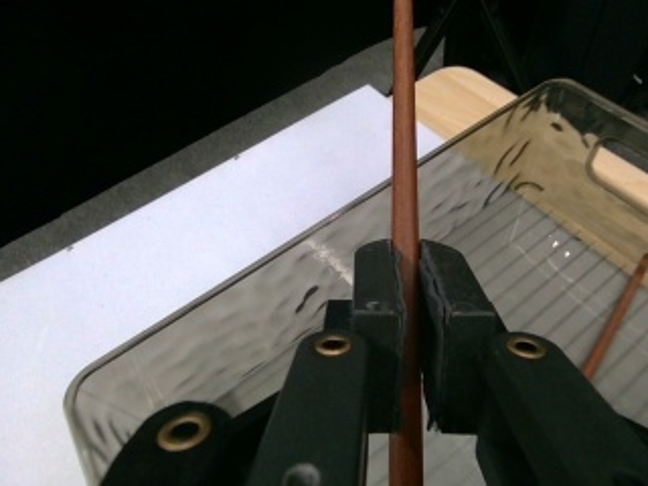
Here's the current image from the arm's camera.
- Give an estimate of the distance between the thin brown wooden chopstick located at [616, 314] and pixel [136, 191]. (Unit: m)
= 1.237
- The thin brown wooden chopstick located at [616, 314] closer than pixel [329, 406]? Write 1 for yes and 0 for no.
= 0
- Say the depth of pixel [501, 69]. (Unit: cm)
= 124.6
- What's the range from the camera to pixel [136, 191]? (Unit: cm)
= 124.3
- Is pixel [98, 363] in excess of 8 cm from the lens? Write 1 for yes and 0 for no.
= 1
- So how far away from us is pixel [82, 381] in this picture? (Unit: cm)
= 16.0
